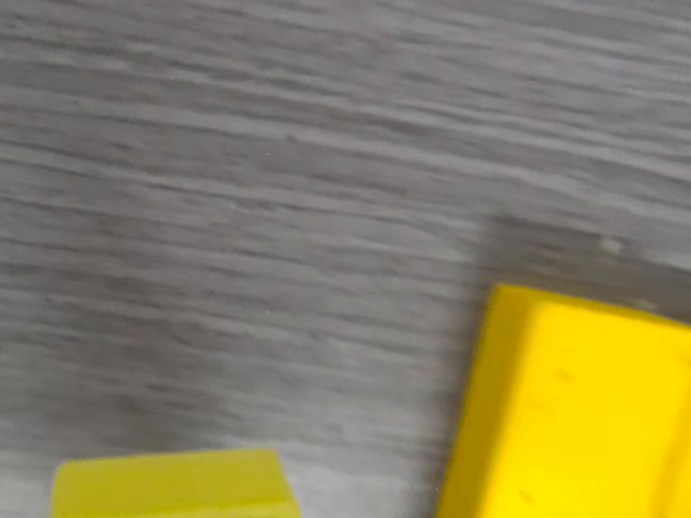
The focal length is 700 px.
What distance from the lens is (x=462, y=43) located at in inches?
4.78

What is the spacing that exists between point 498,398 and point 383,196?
3.5 cm

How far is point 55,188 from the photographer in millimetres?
104

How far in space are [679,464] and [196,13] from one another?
101 millimetres

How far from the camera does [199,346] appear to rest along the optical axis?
0.115 metres

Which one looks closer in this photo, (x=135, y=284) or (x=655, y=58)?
(x=135, y=284)

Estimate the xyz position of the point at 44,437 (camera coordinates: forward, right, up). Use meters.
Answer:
(0.109, -0.051, -0.028)

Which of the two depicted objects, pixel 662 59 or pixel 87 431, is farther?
pixel 662 59

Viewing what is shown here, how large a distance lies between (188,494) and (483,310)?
67 mm

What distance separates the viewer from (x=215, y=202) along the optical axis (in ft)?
0.369

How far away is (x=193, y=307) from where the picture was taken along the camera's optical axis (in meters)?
0.114

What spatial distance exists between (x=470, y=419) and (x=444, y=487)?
1.3 centimetres

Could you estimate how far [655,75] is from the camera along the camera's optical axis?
132 millimetres

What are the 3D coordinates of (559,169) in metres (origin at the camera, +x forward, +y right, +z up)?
(0.130, 0.033, 0.014)

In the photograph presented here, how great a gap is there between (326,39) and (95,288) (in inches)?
2.06

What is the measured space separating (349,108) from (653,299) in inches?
2.46

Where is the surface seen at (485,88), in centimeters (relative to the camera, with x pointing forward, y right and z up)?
(12.4, 2.1, 2.6)

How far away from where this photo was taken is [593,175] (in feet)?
0.432

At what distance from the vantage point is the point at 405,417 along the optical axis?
12.9 centimetres

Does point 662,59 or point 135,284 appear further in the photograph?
point 662,59

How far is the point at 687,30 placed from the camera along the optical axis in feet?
0.435
